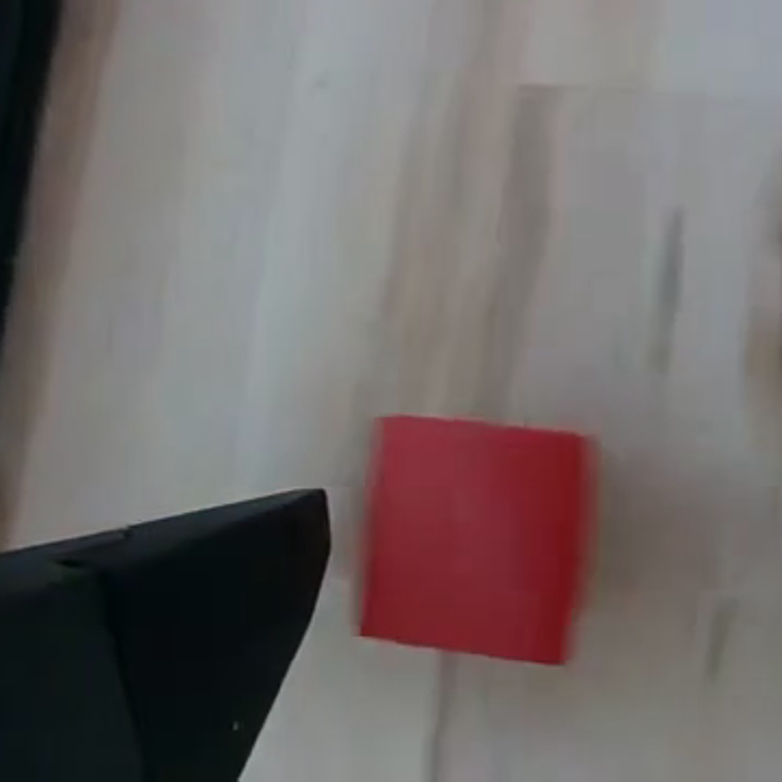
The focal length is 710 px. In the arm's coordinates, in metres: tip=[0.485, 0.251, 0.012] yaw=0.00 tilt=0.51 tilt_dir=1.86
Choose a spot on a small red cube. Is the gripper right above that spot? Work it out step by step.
Small red cube: pixel (481, 489)
Where the gripper would land: (561, 520)
Error right in the picture ≈ -0.009 m
Error up in the picture ≈ 0.005 m
Picture right, in the arm's axes = (cos(yaw), sin(yaw)) = (cos(0.00), sin(0.00)) = (1.000, 0.000)
Picture up, in the arm's axes = (-sin(yaw), cos(yaw)) = (0.000, 1.000)
Move = error right × picture right + error up × picture up = -0.009 × (1.000, 0.000) + 0.005 × (0.000, 1.000) = (-0.009, 0.005) m
Target = tip + move = (0.485, 0.251) + (-0.009, 0.005) = (0.476, 0.256) m
Length of the move = √((-0.009)² + 0.005²) = 0.010 m
Lined up (within 0.02 m)? 0.010 < 0.02, so yes
